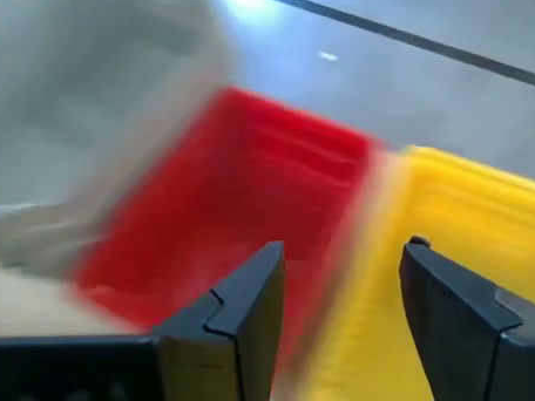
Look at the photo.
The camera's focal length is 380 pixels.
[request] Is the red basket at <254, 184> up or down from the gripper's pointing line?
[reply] Down.
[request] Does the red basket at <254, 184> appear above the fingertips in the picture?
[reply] Yes.
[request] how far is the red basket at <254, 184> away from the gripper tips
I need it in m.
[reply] 0.193 meters.
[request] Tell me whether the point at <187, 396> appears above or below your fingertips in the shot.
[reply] Below.
